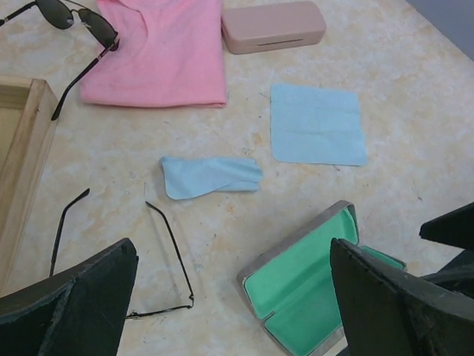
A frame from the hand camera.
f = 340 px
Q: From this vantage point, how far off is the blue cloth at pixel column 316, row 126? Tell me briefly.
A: Roughly 48.9 cm from the viewpoint.
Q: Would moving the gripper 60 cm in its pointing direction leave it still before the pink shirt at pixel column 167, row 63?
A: nope
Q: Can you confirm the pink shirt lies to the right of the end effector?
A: nope
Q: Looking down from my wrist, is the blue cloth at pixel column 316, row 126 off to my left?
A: nope
